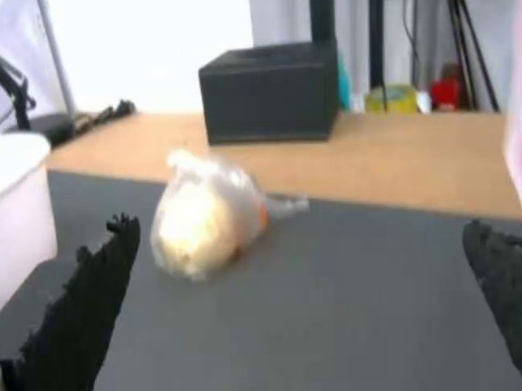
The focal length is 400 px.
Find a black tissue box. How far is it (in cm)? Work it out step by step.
Location: (274, 92)
Edges: (202, 95), (338, 90)
Apparent size = sqrt((338 - 202)^2 + (95 - 90)^2) = 136 px
Real size: about 21.2 cm
Depth = focal length * real size / apparent size = 400 * 21.2 / 136 = 62.4 cm
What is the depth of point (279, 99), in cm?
59.2
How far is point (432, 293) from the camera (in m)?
0.310
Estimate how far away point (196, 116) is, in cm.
78.5
